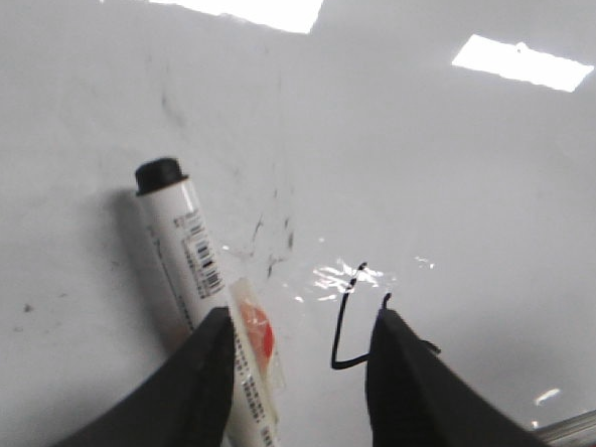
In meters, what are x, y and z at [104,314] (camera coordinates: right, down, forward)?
(-0.061, 0.028, 0.159)

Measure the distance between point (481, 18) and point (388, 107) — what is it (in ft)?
0.245

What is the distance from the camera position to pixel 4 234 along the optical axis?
14.3 cm

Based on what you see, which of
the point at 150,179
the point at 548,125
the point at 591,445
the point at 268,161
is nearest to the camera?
the point at 150,179

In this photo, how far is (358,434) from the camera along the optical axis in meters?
0.217

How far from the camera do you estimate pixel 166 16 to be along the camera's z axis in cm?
16.1

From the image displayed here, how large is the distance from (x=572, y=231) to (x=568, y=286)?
0.032m

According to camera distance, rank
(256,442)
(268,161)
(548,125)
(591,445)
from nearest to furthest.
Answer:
(256,442) < (268,161) < (548,125) < (591,445)

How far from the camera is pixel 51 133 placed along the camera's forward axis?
0.147m

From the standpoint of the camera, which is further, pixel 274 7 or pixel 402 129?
pixel 402 129

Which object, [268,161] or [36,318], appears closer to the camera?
[36,318]

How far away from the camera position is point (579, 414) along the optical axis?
0.309 meters

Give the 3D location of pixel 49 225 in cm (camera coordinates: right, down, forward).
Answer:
(-7.3, 0.0, 14.9)

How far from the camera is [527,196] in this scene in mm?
267

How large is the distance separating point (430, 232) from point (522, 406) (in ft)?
0.399

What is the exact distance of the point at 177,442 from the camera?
6.7 cm

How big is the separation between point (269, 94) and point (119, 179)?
62 millimetres

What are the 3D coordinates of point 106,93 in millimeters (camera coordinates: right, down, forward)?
(-59, -40, 154)

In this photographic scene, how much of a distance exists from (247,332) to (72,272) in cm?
5.9

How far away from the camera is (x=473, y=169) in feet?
0.799

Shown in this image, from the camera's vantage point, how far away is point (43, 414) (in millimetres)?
153

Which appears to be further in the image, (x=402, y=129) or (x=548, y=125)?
(x=548, y=125)
